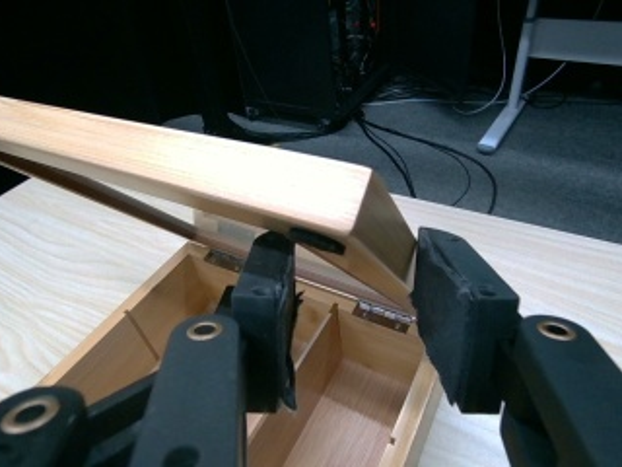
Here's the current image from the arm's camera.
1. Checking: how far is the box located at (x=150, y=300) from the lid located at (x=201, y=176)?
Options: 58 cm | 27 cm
27 cm
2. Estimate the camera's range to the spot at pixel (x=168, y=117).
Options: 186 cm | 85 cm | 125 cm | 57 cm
186 cm
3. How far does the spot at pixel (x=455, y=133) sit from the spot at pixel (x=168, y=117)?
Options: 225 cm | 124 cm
124 cm
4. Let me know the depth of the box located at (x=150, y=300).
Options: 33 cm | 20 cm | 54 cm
33 cm
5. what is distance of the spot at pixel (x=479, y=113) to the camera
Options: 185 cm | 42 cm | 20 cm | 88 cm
185 cm
